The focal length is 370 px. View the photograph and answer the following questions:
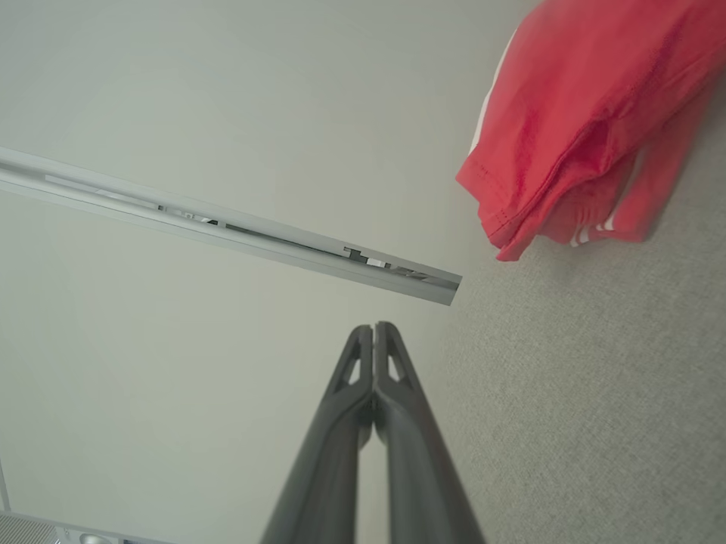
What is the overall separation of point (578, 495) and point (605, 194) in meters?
0.161

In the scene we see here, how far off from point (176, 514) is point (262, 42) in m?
1.097

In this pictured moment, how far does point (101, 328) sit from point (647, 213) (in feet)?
3.014

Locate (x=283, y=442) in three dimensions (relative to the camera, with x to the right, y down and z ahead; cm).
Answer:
(-19.0, 41.0, 86.9)

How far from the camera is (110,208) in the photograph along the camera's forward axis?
707 mm

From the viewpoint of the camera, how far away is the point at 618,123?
203 millimetres

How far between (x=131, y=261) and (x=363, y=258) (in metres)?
0.453

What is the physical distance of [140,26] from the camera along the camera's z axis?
0.628m

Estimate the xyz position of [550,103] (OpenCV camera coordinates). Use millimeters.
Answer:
(121, -109, 246)

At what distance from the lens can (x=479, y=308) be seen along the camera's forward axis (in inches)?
13.62

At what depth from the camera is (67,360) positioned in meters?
0.781

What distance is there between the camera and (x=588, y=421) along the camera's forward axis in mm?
181

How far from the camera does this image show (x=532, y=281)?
28.1 centimetres

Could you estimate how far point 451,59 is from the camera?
65.8 centimetres

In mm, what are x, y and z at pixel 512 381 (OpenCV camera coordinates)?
(104, 76, 252)

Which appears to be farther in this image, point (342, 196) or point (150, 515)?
point (150, 515)

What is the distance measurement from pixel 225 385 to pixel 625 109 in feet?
2.753

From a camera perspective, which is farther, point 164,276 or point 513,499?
point 164,276

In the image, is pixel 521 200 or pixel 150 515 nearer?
pixel 521 200

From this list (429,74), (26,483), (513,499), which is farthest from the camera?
(26,483)

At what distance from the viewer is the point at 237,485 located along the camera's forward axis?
2.961 feet

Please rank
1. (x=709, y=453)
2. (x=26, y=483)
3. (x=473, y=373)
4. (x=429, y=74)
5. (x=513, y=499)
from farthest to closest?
(x=26, y=483), (x=429, y=74), (x=473, y=373), (x=513, y=499), (x=709, y=453)

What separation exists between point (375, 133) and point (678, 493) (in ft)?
2.155
